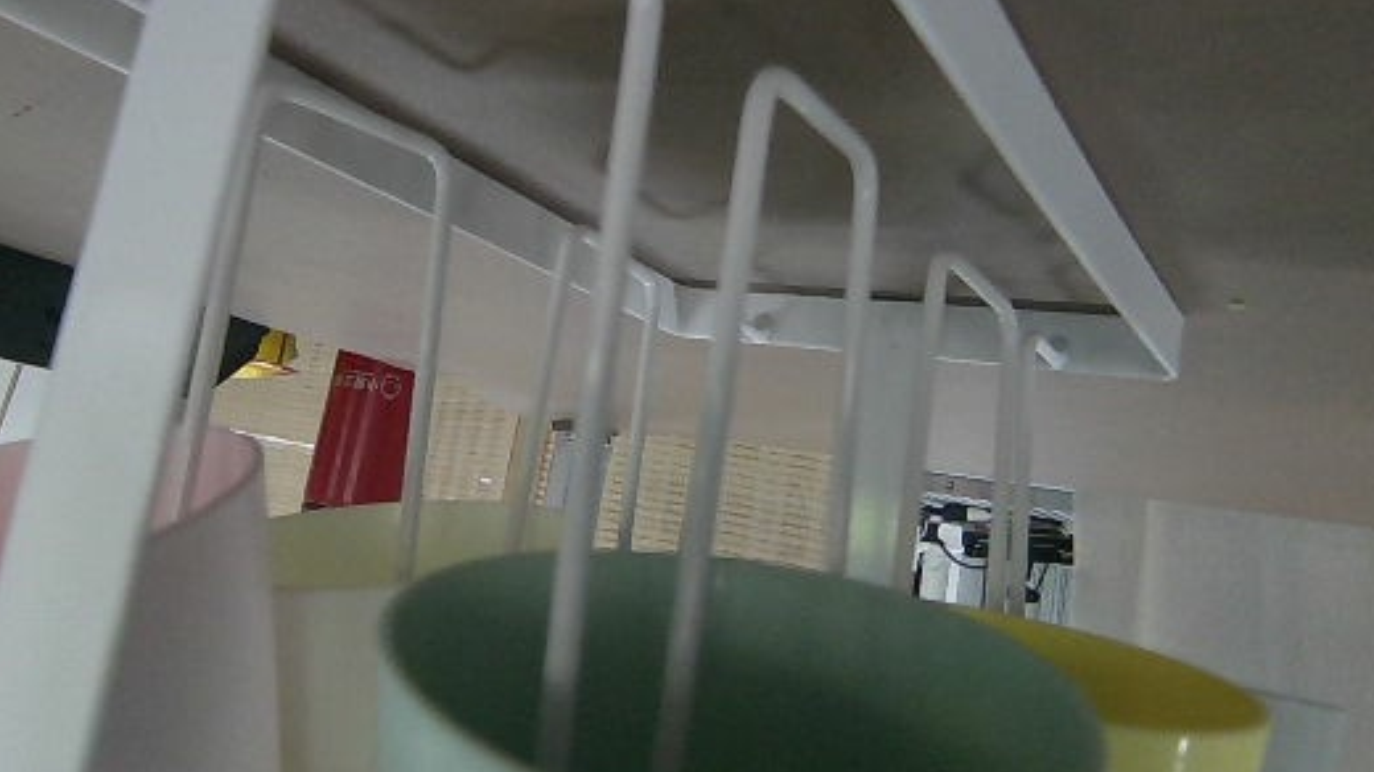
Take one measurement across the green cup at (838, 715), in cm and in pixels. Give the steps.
Physical size ≈ 7.7 cm
Edge pixels: (381, 715), (1092, 715)
Apparent size = 1092 - 381 = 711 px
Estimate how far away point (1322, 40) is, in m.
0.133
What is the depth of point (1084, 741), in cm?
13.1
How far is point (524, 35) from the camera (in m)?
0.177
